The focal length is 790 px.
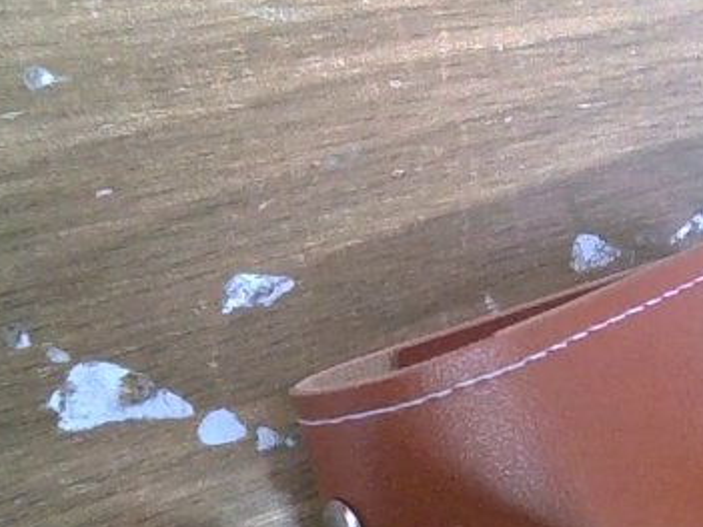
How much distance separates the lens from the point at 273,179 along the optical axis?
9.4 centimetres

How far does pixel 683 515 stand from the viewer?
0.093 metres

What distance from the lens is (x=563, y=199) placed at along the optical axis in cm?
10.9

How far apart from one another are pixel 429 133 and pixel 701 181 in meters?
0.049

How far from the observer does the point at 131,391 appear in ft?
0.286

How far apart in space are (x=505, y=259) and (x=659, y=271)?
0.021 metres

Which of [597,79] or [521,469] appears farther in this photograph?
[597,79]

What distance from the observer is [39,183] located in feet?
0.277

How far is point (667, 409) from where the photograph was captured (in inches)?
3.62

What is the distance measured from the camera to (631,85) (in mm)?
115

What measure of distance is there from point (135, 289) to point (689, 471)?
7.0cm

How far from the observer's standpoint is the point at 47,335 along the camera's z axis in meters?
0.084

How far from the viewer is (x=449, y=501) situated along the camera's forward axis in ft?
0.268

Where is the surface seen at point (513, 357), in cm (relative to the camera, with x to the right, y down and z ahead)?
(1.8, 1.0, 8.4)

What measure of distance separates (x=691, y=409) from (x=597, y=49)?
0.053m

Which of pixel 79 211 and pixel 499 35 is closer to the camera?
pixel 79 211

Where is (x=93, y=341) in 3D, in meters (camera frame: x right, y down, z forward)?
(-0.027, 0.008, 0.086)

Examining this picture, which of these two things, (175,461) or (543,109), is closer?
(175,461)

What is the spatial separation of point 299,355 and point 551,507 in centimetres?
3.4

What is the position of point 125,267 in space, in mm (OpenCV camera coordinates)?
(-24, 1, 87)

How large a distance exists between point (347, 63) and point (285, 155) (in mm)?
14
